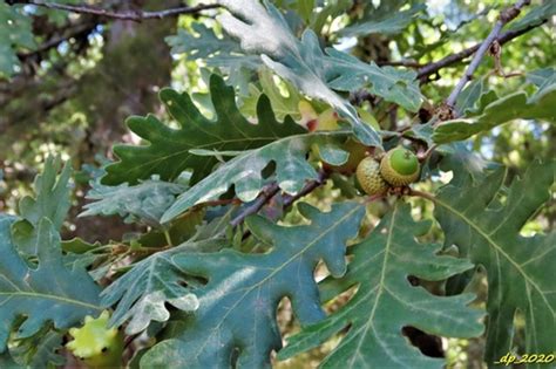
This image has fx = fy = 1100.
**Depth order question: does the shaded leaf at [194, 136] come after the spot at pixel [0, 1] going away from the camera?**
no

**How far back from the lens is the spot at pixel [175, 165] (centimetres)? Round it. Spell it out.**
fifty-one centimetres

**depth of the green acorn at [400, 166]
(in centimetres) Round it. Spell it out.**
forty-seven centimetres

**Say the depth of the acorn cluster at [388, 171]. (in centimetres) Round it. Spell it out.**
forty-seven centimetres

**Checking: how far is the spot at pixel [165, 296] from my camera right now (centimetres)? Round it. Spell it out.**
forty-two centimetres

